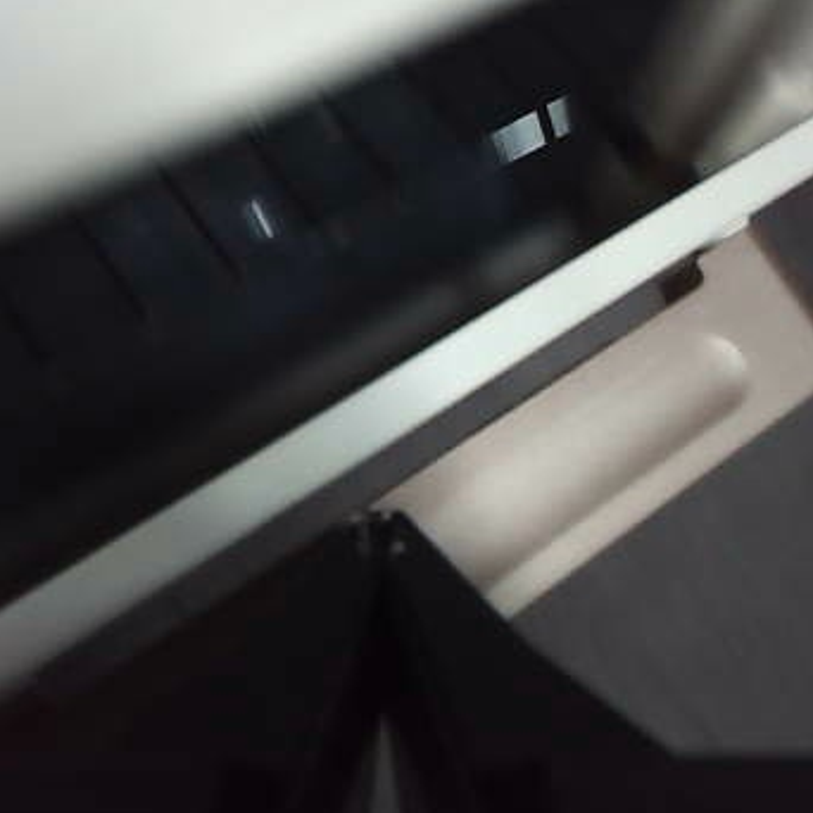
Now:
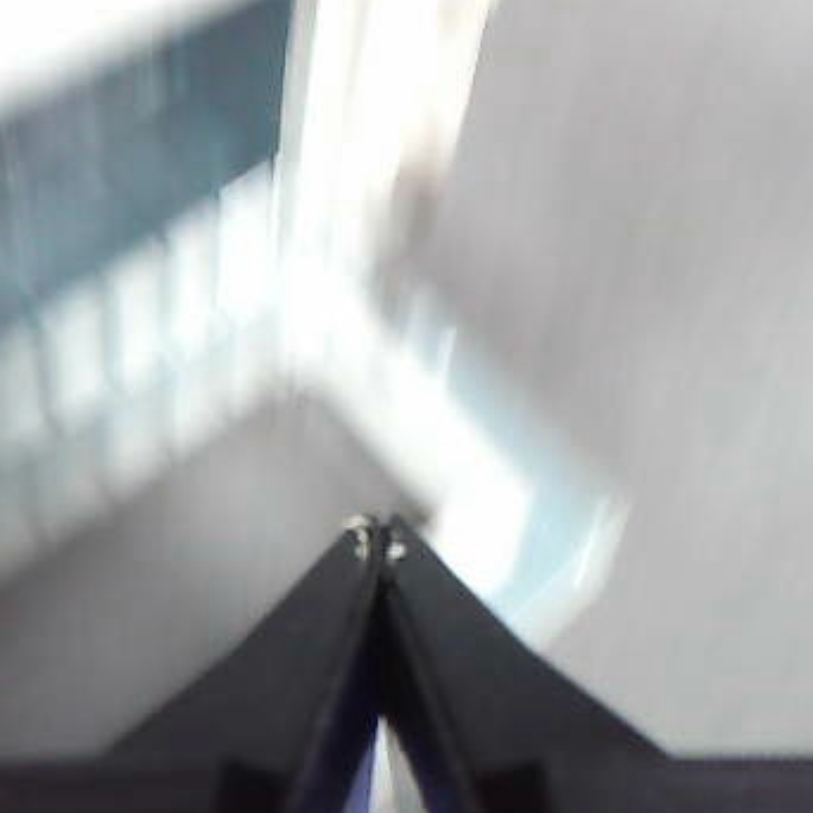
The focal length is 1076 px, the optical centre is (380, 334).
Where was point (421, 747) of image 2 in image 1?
on the gripper
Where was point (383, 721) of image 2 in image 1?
on the gripper
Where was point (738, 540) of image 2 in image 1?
out of view
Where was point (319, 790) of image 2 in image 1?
on the gripper
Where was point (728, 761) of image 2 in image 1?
on the gripper
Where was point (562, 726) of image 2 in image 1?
on the gripper
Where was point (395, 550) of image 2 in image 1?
on the gripper
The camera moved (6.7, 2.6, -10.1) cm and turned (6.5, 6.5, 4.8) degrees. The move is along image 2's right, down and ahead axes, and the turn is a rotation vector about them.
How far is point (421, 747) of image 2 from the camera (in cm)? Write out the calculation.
Same point in image 1: it moves with the camera, so can't triangulate
Depth by eye ≈ 9.5 cm
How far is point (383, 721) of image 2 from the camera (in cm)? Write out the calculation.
Same point in image 1: it moves with the camera, so can't triangulate
Depth by eye ≈ 11.6 cm
